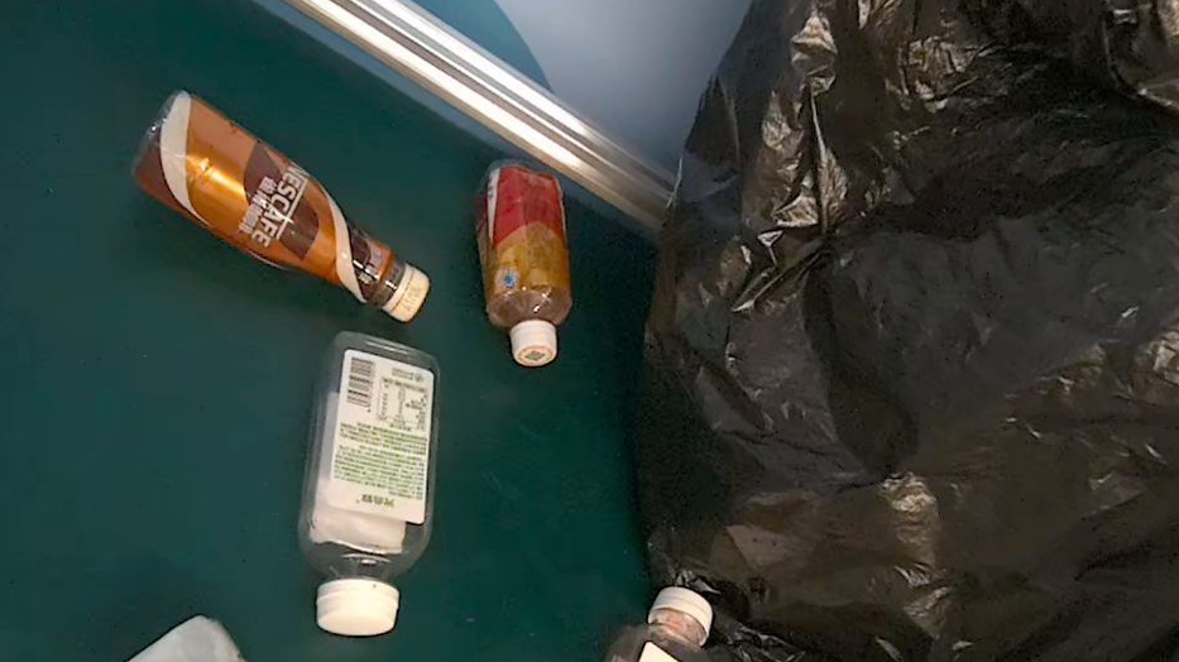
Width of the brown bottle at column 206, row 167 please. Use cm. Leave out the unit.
5.4
